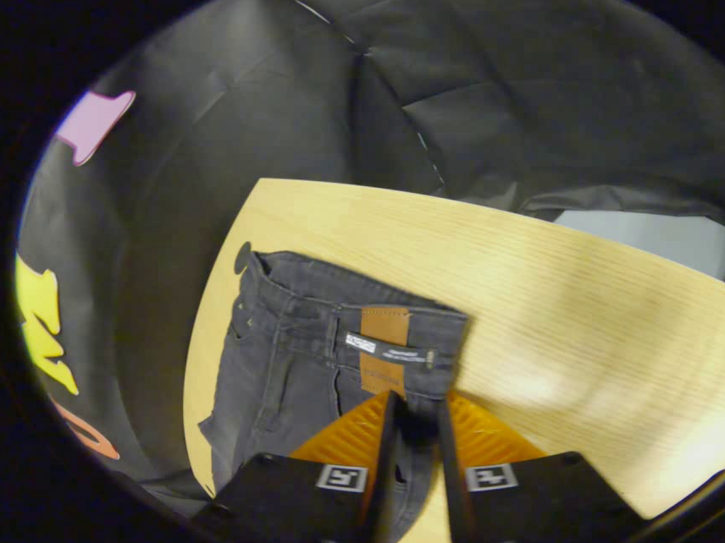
Query: Which has the larger depth value, the waist at (366,309) or point (576,303)?
Result: That's the waist at (366,309).
Query: Distance from camera to point (368,203) minus distance to point (598,449): what is it? A rough figure will do.
Result: Point (368,203) sits 0.17 m further back.
Query: Compare the depth of point (492,463) and point (537,258). Which is farther?
Result: Point (537,258), I'd say.
